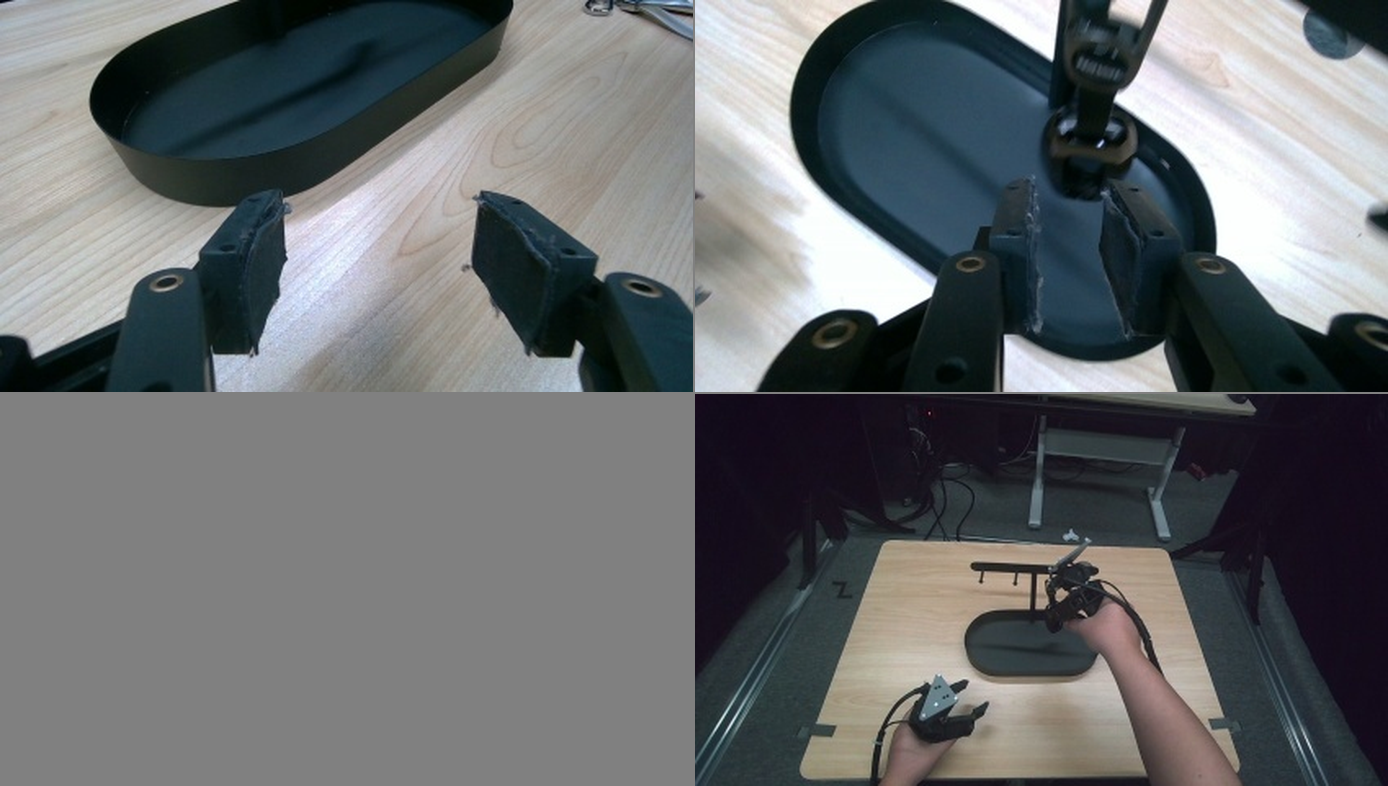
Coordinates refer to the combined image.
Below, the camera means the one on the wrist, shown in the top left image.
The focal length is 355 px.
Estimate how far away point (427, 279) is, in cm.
13.9
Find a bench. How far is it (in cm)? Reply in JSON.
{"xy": [505, 139], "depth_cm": 19.5}
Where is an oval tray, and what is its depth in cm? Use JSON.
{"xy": [246, 175], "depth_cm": 15.2}
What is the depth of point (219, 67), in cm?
24.7
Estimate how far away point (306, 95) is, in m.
0.225
